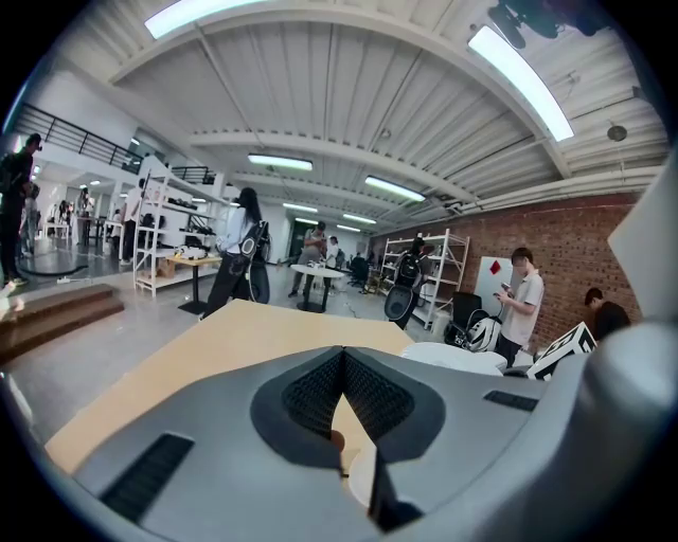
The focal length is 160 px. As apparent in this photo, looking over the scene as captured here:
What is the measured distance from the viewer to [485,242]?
7.743ft

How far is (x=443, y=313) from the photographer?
2635 millimetres

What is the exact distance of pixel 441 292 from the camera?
3.215 metres

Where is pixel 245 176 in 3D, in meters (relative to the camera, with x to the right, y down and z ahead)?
(-2.612, -2.543, 3.645)

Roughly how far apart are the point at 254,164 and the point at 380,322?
4.276 metres

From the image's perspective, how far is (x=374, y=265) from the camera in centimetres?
554.1

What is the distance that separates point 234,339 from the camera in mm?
492

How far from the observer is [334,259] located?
4.786m

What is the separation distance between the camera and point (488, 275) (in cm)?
175.6

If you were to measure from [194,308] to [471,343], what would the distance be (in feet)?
10.945

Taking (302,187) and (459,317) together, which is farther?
(302,187)

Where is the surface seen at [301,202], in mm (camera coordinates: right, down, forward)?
(-1306, -2208, 5030)

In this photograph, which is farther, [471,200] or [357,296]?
[357,296]

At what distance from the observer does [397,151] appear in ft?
6.987

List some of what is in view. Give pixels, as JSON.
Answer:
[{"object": "kettle lid", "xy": [457, 357]}]

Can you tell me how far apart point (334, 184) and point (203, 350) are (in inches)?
172.33

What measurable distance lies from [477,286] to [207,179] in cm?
889.8

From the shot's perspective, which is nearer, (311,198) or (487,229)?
(487,229)
